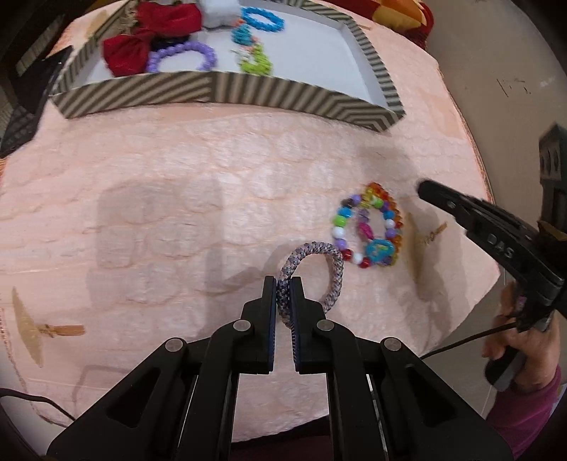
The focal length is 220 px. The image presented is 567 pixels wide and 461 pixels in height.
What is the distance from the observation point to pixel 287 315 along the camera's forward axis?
0.120 m

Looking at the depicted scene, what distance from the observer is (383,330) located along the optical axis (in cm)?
16.9

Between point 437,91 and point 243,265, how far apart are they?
0.513 metres

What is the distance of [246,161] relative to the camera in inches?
5.95

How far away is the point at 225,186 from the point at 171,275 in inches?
2.73

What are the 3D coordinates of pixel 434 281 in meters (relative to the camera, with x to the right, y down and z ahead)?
(0.176, 0.057, 0.201)

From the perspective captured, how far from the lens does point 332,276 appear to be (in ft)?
0.521

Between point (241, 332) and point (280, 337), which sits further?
point (280, 337)

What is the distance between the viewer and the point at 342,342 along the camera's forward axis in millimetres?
68

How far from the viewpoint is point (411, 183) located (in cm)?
20.9

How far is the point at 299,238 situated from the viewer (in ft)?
0.510

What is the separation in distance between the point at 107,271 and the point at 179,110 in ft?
0.425

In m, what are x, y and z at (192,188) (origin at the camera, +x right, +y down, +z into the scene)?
(-0.059, -0.029, 0.136)

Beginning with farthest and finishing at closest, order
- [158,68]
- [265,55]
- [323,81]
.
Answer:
[323,81] > [265,55] > [158,68]

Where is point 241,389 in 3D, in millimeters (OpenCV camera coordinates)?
(-28, 113, 125)

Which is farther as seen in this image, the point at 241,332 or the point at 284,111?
the point at 284,111

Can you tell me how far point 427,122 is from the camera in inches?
9.99

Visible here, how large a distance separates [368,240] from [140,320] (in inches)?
7.20

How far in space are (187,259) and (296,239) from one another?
0.076 metres

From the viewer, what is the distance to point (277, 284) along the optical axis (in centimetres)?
11.9

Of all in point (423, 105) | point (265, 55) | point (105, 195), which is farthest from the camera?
point (423, 105)

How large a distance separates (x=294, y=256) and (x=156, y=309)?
96 mm
